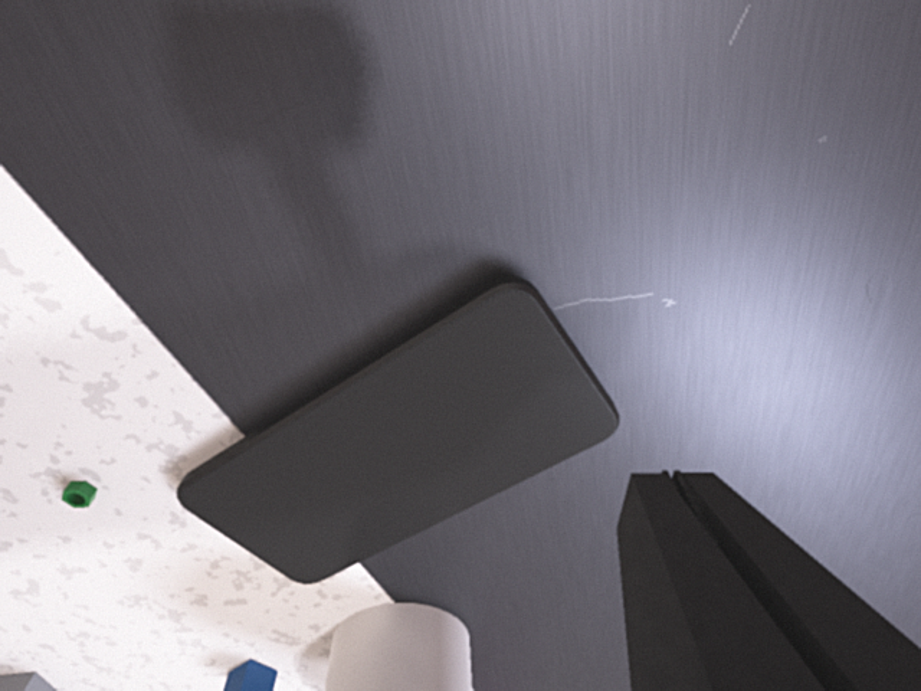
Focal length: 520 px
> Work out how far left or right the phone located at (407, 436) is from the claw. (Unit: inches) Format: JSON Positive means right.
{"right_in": -1.9}
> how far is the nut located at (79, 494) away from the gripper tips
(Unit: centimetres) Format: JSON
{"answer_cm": 20.9}
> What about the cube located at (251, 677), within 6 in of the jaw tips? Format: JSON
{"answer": false}
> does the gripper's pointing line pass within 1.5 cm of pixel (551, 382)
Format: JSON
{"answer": false}
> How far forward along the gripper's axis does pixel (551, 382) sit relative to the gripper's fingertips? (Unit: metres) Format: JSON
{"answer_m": 0.081}
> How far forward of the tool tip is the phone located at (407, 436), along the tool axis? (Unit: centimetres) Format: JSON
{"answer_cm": 8.0}
